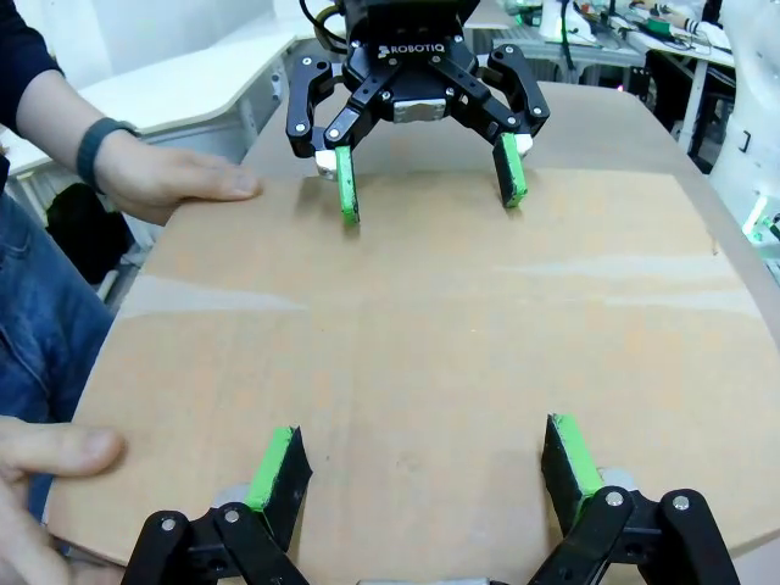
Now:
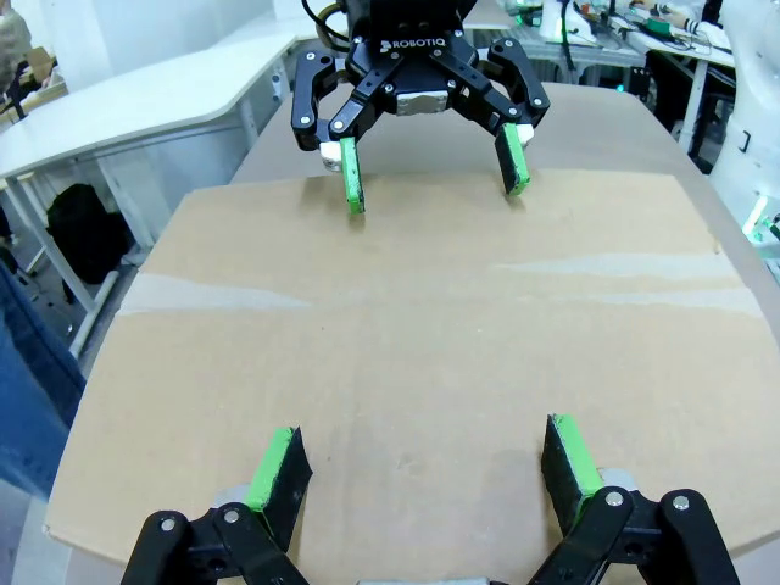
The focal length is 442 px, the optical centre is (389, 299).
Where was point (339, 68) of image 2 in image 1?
[336, 74]
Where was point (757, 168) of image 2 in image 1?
[757, 168]
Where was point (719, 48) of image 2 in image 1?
[719, 48]
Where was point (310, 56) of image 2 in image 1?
[306, 61]
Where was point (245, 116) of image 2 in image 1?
[245, 115]
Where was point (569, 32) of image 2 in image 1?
[569, 31]
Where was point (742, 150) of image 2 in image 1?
[742, 150]
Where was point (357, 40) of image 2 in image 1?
[355, 45]
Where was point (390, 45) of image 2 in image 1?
[388, 51]
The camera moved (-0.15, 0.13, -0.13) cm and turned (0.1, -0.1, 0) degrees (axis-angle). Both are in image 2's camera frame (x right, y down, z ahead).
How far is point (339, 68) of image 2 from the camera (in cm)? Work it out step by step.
In image 1: (336, 74)
Lens distortion: too large to triangulate
Estimated depth ~ 24.6 cm
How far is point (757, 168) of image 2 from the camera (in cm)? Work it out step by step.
In image 1: (757, 168)
Lens distortion: too large to triangulate
Estimated depth ~ 46.9 cm
